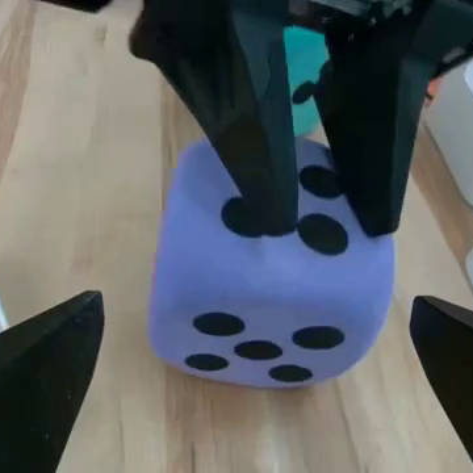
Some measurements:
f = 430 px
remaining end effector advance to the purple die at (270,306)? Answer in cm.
1.8 centimetres
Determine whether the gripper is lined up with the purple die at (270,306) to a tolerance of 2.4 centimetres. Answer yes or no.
yes
